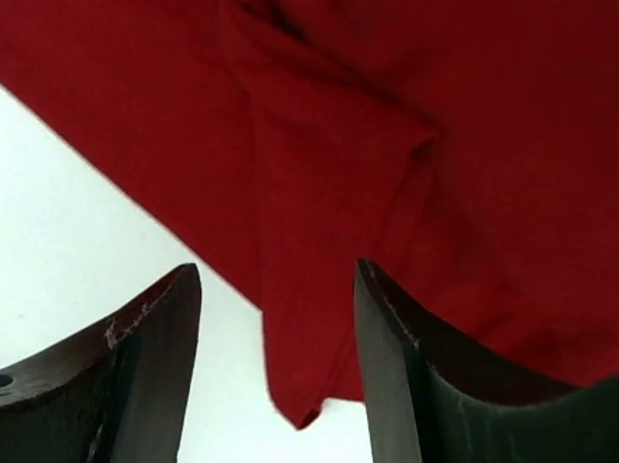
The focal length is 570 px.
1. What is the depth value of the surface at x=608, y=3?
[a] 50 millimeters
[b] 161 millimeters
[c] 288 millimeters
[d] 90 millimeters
b
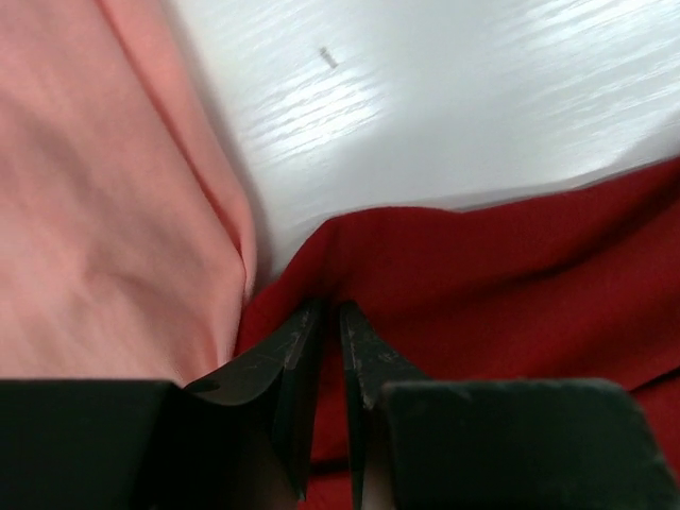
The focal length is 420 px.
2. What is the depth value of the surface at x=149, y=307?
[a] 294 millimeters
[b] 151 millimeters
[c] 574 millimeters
b
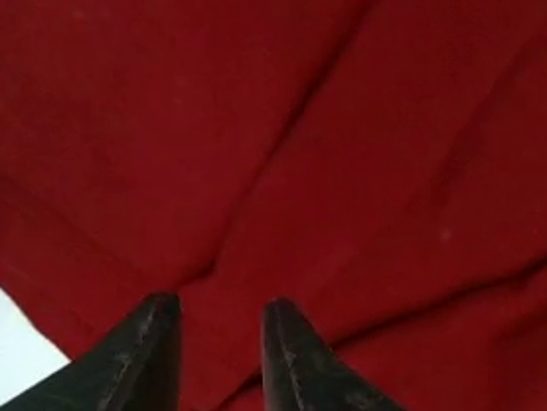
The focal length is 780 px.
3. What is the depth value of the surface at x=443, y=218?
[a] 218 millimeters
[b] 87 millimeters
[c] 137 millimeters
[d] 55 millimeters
a
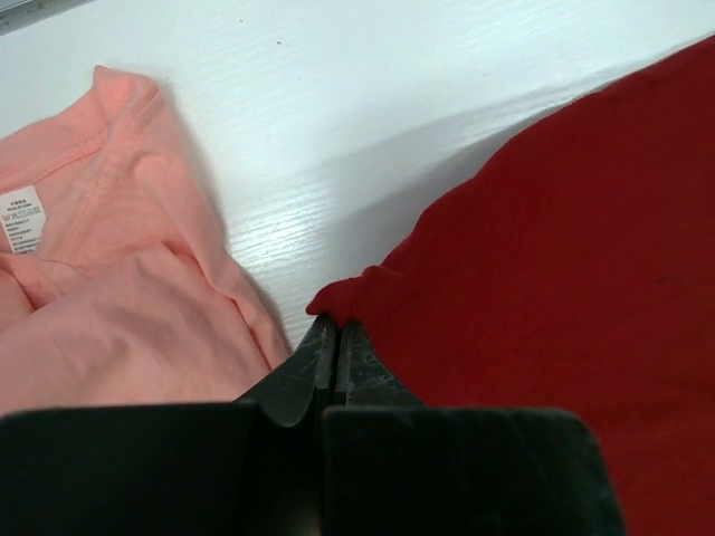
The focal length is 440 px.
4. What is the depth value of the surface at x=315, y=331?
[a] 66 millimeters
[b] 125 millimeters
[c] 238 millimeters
b
